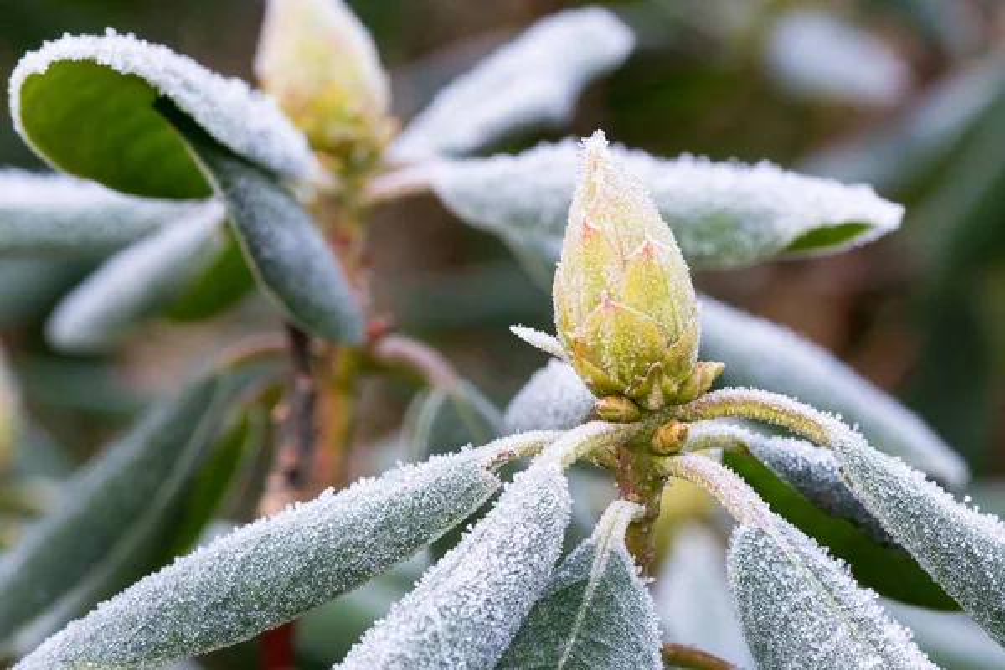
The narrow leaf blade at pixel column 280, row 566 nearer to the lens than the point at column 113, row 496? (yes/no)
yes
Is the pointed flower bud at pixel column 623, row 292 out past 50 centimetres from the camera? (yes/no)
no
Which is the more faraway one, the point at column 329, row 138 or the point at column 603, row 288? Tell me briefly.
That's the point at column 329, row 138.
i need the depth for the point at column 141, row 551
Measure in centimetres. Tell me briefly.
Roughly 33.0 centimetres.
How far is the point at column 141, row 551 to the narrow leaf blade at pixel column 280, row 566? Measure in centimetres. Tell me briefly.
It comes to 10.3 centimetres.
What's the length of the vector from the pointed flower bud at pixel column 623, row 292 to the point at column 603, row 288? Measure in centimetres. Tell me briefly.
Somewhere around 0.3 centimetres.
